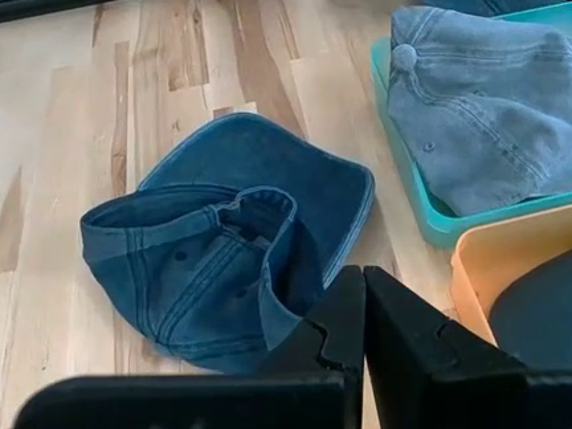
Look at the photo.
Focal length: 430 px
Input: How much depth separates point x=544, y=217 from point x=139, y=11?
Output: 275 mm
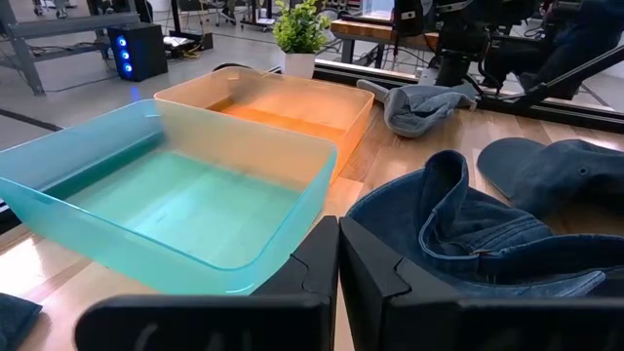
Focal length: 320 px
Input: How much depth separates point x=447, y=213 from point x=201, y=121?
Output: 86 mm
